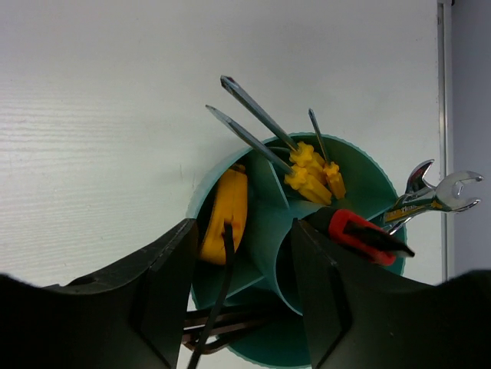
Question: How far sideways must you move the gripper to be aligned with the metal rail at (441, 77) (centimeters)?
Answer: Right: 22.7 cm.

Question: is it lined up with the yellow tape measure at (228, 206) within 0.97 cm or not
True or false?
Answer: False.

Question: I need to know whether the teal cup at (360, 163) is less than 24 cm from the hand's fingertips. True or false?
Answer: True.

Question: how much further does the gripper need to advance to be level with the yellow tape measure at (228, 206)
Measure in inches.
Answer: 1.0 in.

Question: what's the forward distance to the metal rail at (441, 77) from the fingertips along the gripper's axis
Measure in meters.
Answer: 0.237 m.

